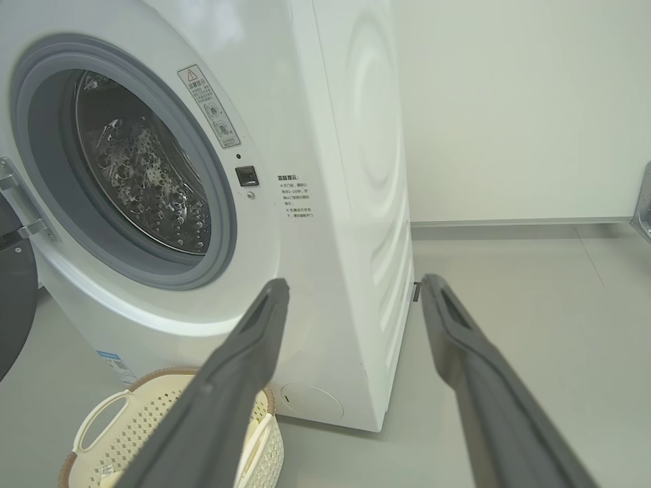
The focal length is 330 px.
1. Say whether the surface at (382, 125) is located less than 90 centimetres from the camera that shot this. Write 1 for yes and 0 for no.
1
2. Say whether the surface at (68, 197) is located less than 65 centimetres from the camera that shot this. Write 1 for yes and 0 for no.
1
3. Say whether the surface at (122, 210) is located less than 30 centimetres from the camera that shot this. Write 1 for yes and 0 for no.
0
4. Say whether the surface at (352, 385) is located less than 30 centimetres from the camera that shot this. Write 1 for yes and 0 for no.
0
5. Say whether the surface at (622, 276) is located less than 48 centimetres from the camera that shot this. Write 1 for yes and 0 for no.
0
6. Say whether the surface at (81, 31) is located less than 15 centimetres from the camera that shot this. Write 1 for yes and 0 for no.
0
